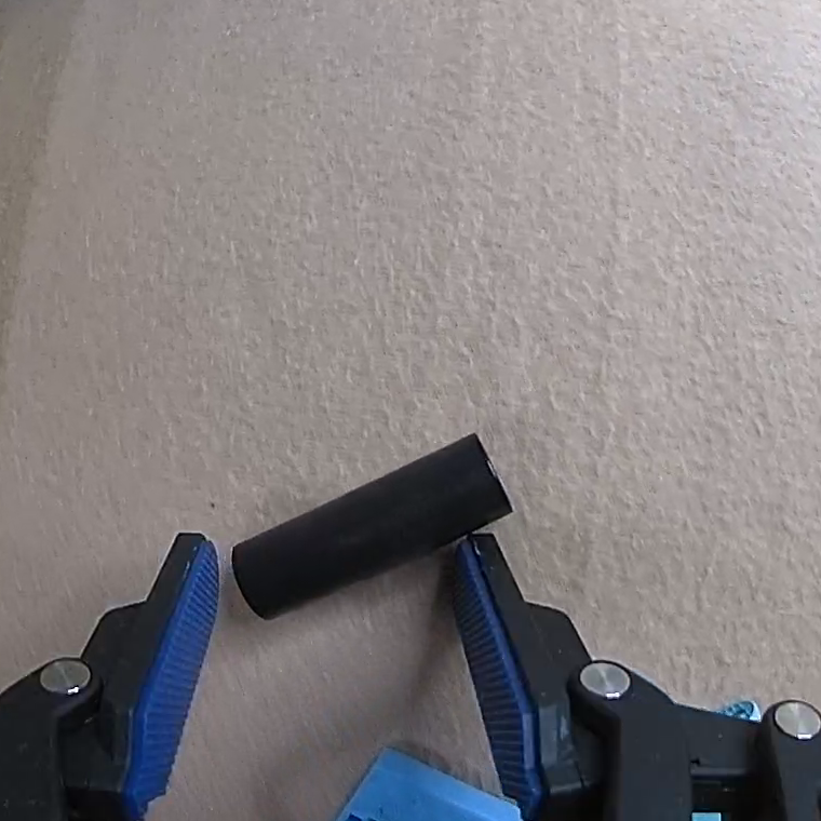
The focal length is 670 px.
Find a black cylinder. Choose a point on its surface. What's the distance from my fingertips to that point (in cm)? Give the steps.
Where the fingertips would meet: pixel (338, 564), depth ~ 12.9 cm
Black cylinder: pixel (446, 496), depth ~ 11.8 cm
Forward = object depth - fingertip depth = 11.8 - 12.9 = -1.1 cm
Right of the fingertips ~ 1.9 cm
Down from the fingertips ~ -1.6 cm
Distance = sqrt(forward**2 + right**2 + down**2) = sqrt((-1.1)**2 + 1.9**2 + (-1.6)**2) = 2.7 cm
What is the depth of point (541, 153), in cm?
13.5
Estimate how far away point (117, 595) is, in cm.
14.4
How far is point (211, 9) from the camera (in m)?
0.163
